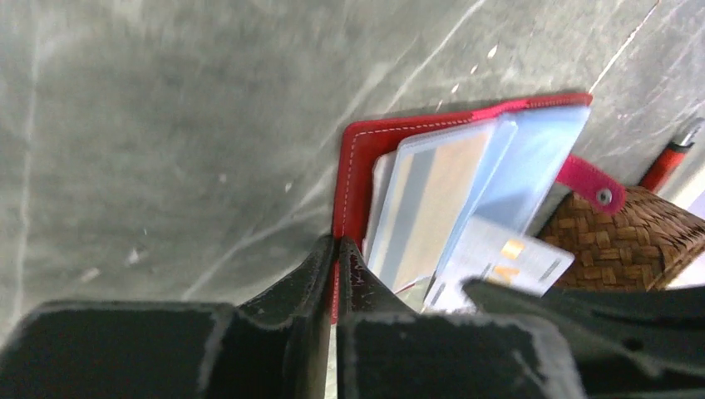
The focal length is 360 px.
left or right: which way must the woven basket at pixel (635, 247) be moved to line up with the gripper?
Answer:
left
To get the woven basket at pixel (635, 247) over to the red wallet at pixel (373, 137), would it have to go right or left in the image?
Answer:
left
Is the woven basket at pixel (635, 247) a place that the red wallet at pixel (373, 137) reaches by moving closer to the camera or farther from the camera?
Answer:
farther
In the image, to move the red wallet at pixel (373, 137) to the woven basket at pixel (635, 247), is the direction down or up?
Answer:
down
